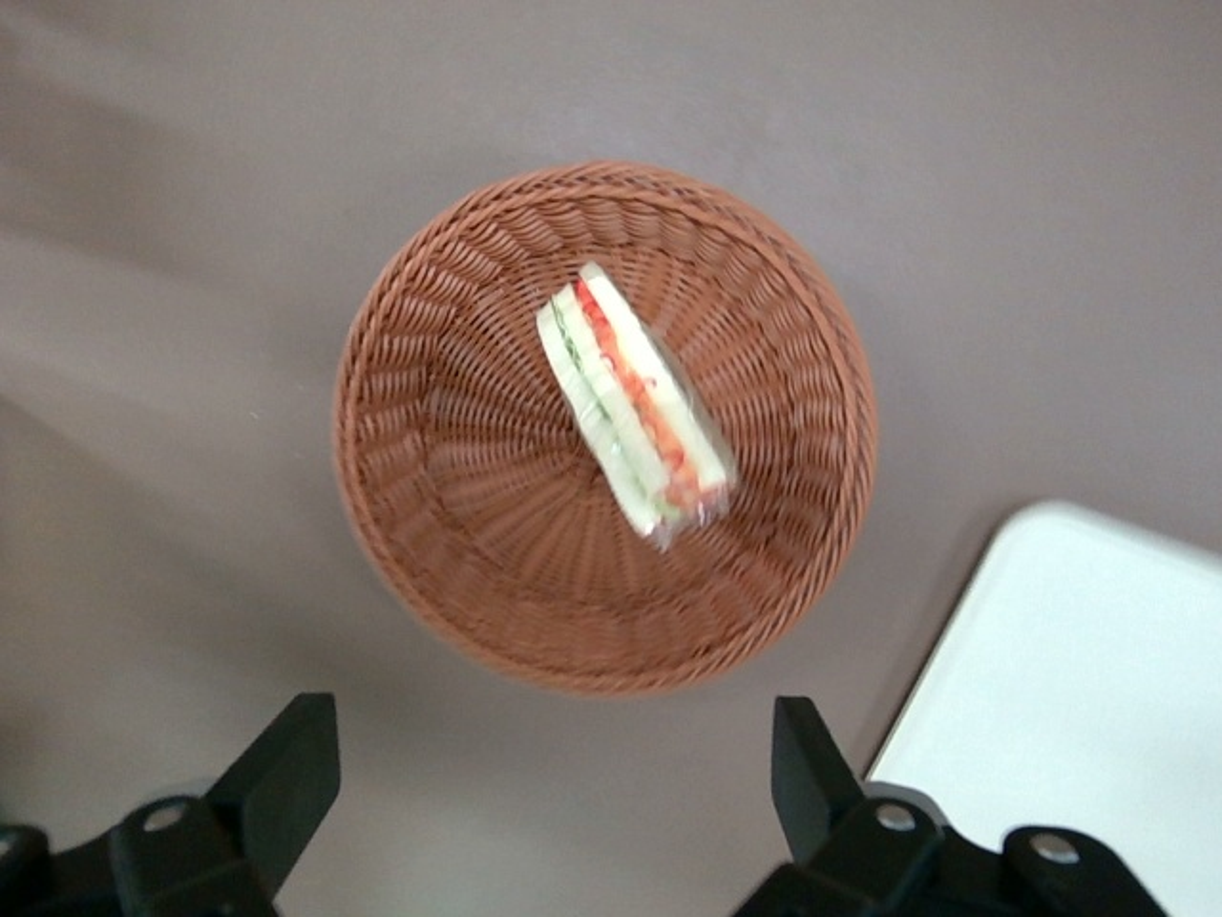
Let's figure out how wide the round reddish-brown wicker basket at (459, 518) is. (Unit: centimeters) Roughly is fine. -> 29 centimeters
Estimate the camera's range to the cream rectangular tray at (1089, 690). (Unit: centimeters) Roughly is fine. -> 47 centimeters
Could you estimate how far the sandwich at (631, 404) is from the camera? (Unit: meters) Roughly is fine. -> 0.35 meters
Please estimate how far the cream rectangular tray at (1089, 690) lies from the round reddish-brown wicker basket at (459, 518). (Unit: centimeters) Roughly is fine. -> 42 centimeters
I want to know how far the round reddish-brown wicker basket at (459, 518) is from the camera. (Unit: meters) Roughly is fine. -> 0.46 meters
